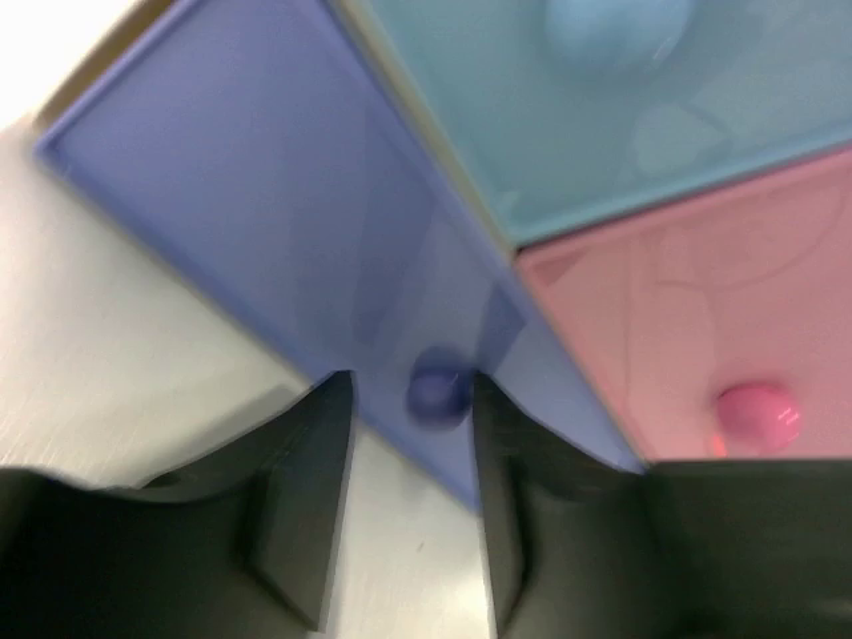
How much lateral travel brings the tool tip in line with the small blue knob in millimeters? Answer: 9 millimeters right
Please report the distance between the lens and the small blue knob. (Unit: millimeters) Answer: roughly 150 millimeters
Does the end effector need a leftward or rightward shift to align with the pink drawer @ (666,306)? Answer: right
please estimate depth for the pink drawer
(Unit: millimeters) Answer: roughly 143 millimeters
